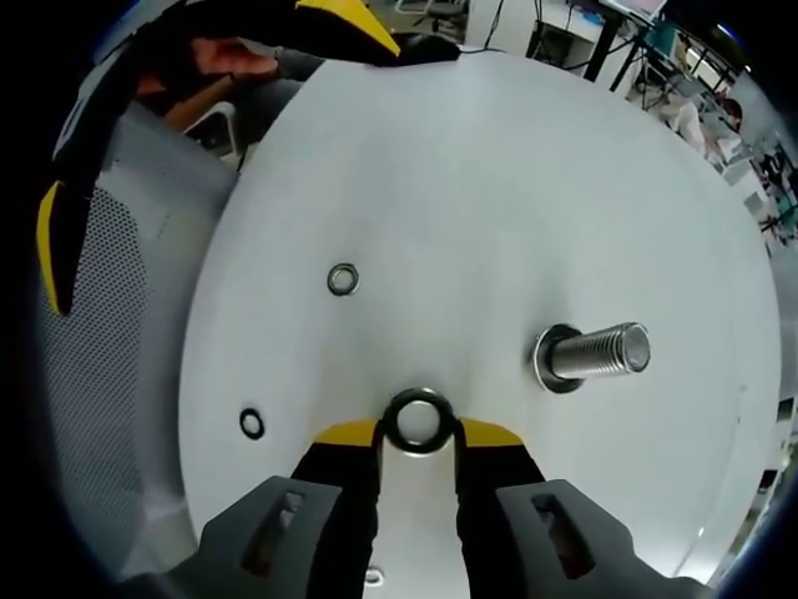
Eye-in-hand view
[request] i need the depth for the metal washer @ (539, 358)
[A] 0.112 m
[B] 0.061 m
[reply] [A] 0.112 m
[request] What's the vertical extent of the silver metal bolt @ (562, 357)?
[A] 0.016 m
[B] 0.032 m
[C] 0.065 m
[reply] [C] 0.065 m
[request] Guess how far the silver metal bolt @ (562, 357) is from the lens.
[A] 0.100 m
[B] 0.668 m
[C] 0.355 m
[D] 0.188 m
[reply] [A] 0.100 m
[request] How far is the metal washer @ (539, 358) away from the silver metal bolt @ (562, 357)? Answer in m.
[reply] 0.014 m
